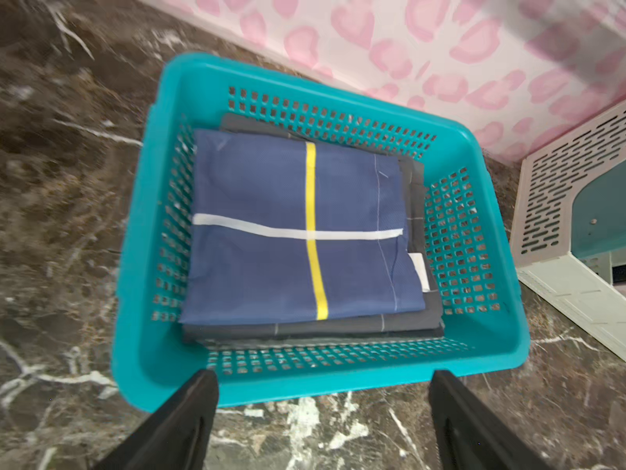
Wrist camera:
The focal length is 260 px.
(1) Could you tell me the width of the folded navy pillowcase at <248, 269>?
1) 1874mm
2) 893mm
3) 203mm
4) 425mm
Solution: 3) 203mm
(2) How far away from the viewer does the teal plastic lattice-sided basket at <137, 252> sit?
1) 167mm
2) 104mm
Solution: 1) 167mm
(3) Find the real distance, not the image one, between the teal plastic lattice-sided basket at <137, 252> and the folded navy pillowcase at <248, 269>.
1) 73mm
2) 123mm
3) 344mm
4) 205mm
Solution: 1) 73mm
